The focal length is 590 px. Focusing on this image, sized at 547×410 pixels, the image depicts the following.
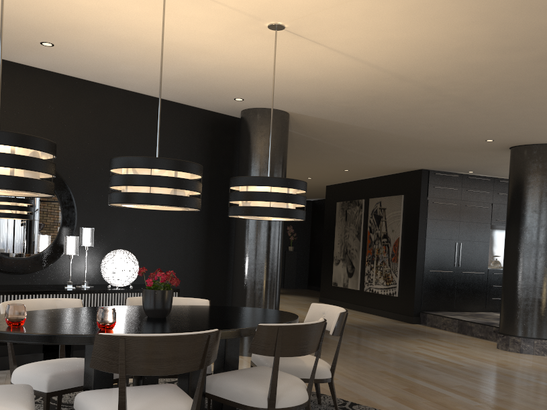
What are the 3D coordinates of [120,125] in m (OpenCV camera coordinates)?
(-1.54, -0.79, 6.06)

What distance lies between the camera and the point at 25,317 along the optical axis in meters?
2.85

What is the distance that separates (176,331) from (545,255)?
6.15 m

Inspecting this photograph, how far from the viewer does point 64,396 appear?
4305 mm

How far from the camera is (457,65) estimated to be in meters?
4.84

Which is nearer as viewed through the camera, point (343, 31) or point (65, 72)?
point (343, 31)

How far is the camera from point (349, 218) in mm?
12722

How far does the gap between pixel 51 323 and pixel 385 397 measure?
2.99 m

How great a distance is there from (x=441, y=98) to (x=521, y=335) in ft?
12.0

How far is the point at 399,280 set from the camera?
427 inches

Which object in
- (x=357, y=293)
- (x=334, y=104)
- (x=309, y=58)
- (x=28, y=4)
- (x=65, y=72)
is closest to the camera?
(x=28, y=4)

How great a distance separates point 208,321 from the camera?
3406 millimetres

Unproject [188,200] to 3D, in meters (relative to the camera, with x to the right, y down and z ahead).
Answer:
(-0.48, -0.02, 3.34)

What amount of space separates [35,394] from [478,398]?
365cm

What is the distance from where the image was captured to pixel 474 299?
10799 mm

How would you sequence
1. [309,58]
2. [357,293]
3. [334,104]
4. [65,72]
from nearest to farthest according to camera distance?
1. [309,58]
2. [65,72]
3. [334,104]
4. [357,293]

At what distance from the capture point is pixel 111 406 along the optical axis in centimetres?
271

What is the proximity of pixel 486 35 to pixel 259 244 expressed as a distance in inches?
127

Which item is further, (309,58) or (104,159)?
(104,159)

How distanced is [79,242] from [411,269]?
21.4 ft

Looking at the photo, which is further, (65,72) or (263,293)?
(263,293)

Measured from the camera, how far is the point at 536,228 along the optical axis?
7.70 m

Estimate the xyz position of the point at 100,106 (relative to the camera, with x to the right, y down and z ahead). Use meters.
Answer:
(-1.69, -0.95, 5.91)
